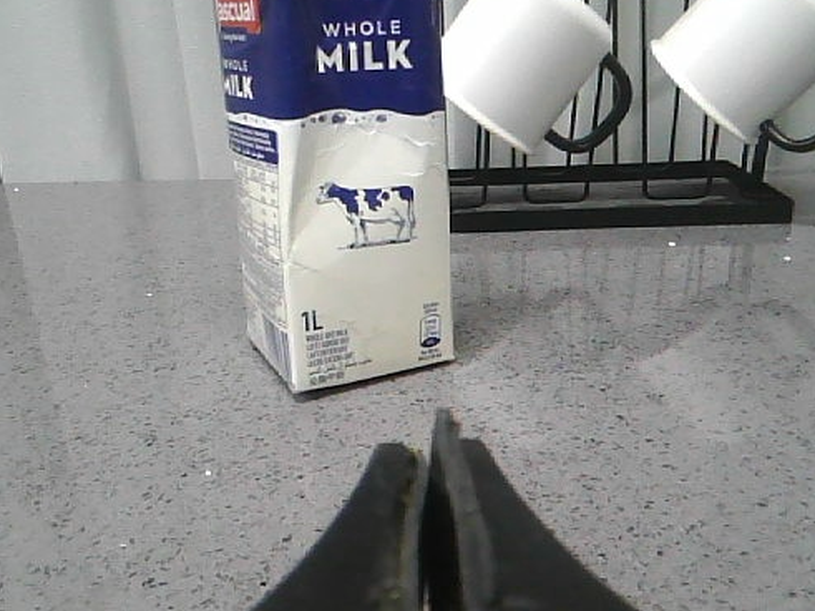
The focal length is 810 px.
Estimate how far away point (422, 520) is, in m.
0.106
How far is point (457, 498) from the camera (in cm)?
9.9
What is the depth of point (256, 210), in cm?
32.6
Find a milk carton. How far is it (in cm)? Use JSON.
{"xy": [337, 165], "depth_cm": 30.5}
